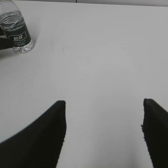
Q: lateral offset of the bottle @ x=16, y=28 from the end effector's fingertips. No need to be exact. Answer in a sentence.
Measured sideways from the fingers, the position of the bottle @ x=16, y=28 is 8 inches left.
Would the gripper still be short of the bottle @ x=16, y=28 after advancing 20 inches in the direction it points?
no
